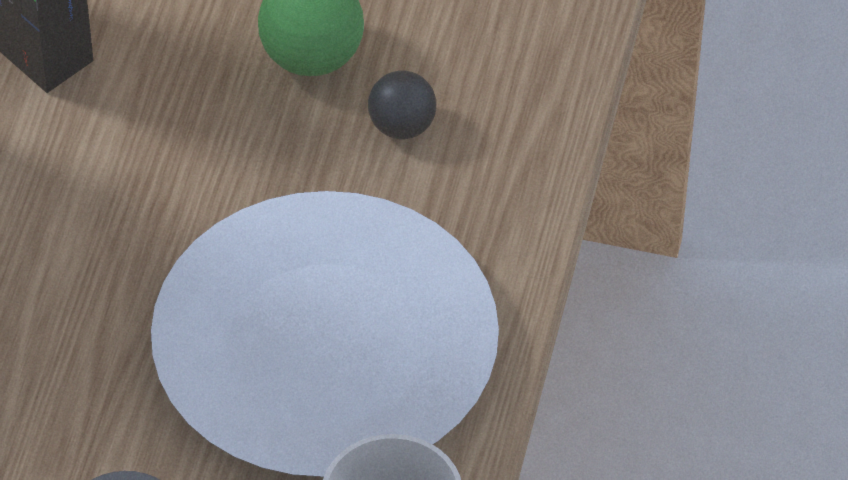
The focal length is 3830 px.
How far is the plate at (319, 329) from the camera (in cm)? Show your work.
True size ≈ 20.6 cm
Edge pixels: (159, 377), (486, 281)
Size in the image = √((486 - 159)² + (377 - 281)²) = 341 px
Distance = focal length × true size / size in the image = 3830 × 20.6 / 341 = 231.4 cm
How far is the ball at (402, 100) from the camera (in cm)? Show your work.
True size ≈ 4.1 cm
Edge pixels: (402, 71), (402, 138)
Size in the image = 138 - 71 = 67 px
Distance = focal length × true size / size in the image = 3830 × 4.1 / 67 = 234.4 cm
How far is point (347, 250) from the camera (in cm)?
232.7
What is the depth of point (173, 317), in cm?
228.7
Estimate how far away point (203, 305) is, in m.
2.298
